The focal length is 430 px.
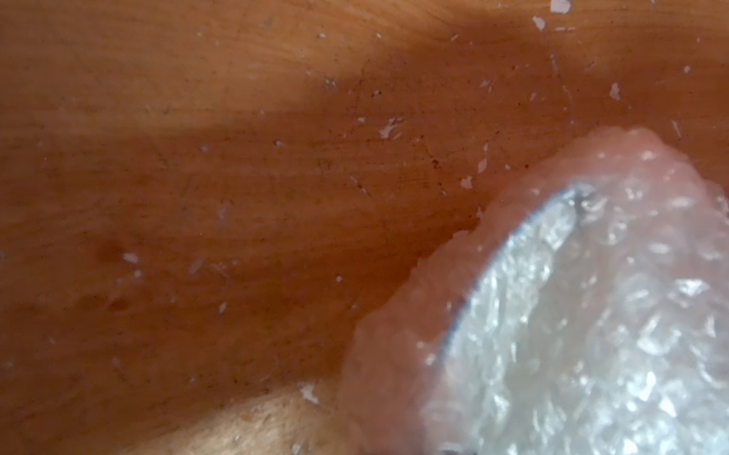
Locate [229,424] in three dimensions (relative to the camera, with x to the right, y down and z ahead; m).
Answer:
(-0.034, 0.047, 0.124)

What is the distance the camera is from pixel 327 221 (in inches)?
4.98

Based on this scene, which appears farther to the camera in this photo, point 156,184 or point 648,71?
point 648,71

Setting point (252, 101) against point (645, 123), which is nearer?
point (252, 101)

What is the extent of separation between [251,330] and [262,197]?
3.3 cm

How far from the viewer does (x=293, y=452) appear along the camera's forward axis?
13.1 centimetres

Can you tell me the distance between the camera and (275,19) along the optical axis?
11.4 cm

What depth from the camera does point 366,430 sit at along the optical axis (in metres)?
0.086

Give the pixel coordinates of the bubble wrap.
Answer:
[625,371]

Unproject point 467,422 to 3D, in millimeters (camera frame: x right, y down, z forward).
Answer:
(19, 33, 82)

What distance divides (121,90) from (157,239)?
0.034 metres

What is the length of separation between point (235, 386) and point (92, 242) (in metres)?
0.048

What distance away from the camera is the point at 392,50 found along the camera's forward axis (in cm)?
12.7

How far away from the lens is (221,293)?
0.119 meters

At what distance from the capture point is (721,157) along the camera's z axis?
0.197 metres

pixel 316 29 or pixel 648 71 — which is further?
pixel 648 71

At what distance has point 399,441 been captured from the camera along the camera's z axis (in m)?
0.080

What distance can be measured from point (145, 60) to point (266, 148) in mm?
33
